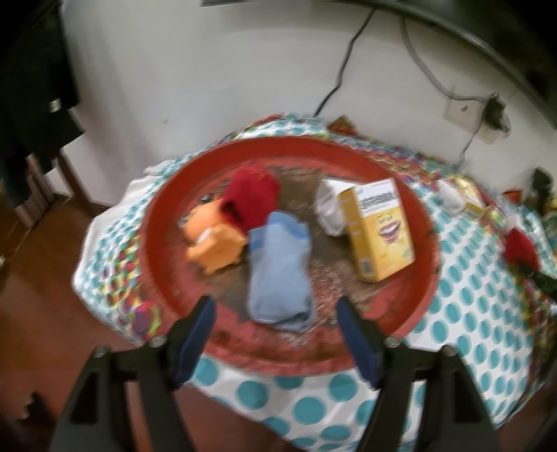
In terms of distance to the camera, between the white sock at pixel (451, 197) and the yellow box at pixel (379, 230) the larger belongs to the white sock.
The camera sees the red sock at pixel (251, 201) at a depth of 18.6 cm.
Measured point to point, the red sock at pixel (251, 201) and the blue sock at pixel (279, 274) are 7.1 cm apart.
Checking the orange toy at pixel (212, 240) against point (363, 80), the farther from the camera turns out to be point (363, 80).
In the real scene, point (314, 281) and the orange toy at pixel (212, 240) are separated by 9.9 cm, point to point.
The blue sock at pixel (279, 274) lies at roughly 15.7 cm from the camera.
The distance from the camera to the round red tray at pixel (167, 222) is 23.1 cm.
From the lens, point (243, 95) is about 42.4 cm away.
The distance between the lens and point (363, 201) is 16.9 cm.
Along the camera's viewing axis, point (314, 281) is 19.6 cm out.
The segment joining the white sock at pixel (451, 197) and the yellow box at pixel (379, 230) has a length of 21.2 cm.
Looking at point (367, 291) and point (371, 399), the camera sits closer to point (371, 399).
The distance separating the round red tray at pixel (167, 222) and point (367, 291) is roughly 23.1 cm.
